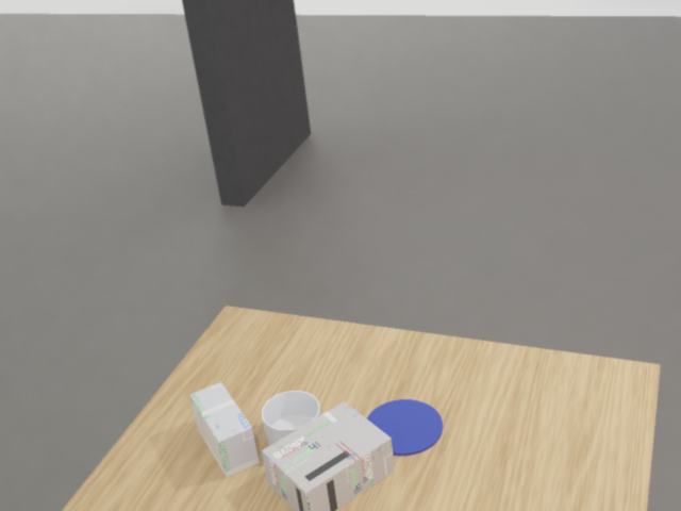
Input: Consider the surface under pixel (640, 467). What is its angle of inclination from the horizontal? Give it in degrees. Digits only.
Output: 0
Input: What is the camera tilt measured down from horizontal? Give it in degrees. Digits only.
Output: 31
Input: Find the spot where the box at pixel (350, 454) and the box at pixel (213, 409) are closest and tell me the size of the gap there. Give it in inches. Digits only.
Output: 1.3
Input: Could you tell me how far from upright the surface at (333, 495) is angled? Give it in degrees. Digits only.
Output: 0
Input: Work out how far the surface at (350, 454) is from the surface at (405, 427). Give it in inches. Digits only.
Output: 4.3
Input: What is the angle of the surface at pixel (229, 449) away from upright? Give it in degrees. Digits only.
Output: 0
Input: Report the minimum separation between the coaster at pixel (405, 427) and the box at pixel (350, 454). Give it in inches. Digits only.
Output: 0.3
